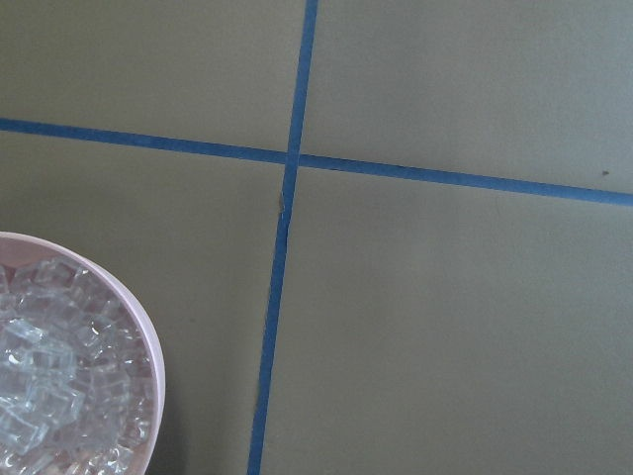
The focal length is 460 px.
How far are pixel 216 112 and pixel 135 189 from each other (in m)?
0.09

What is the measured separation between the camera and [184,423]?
0.36 m

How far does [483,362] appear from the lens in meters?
0.37

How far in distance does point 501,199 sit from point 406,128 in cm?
9.8

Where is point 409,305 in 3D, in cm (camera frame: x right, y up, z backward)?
(7.5, -5.6, -37.1)

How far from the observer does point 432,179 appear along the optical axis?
0.38m

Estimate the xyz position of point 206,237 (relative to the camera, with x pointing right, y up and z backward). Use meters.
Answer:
(-0.090, -0.001, -0.369)

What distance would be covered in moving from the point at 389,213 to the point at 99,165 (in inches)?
9.37

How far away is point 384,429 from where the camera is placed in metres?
0.36

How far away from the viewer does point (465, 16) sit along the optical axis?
384 mm

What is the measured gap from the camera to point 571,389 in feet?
1.22

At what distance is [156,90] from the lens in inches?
14.72

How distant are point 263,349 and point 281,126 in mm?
182

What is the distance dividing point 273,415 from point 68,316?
0.17 m

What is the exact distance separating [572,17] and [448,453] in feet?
1.24

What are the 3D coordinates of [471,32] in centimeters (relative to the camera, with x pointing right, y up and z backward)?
(12.9, 17.1, -38.4)

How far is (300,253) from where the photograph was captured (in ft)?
1.22

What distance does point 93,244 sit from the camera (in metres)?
0.37
